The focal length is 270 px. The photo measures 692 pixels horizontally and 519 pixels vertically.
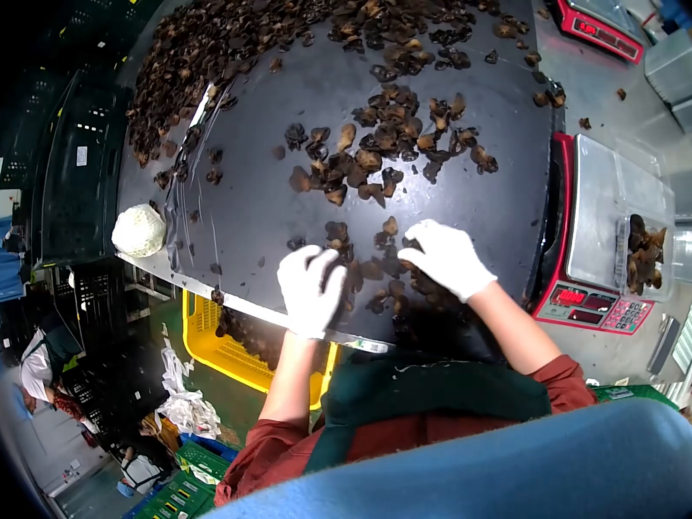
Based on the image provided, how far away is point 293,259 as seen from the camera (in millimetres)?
370

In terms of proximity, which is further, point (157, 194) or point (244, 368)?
point (244, 368)

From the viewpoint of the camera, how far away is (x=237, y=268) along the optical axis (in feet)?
1.62

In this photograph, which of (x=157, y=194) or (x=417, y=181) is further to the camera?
(x=157, y=194)

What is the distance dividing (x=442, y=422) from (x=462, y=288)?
17.9 centimetres

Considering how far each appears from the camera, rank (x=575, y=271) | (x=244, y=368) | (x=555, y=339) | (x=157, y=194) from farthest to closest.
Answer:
(x=244, y=368)
(x=157, y=194)
(x=555, y=339)
(x=575, y=271)

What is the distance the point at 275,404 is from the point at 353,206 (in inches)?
13.10

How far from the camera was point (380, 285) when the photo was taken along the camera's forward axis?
16.82 inches

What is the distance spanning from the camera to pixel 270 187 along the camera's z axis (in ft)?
1.50

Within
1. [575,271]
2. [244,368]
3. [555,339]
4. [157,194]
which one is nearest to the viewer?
[575,271]

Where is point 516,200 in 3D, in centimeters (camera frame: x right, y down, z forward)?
(28.2, -10.1, 37.1)

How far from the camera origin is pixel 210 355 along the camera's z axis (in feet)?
2.84

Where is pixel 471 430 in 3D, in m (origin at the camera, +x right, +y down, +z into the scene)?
(0.107, 0.152, 0.180)

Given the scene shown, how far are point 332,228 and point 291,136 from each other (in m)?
0.18

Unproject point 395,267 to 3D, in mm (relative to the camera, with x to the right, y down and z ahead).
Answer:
(79, 13, 420)

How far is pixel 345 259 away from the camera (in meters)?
0.43

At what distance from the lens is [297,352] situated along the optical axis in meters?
0.36

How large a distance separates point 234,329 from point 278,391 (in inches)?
28.48

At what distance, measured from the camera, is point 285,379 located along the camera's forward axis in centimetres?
35.2

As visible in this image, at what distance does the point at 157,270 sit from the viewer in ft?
1.82

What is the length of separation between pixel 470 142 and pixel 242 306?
1.670ft

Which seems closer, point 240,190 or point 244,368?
point 240,190

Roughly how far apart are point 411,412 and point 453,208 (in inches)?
12.26
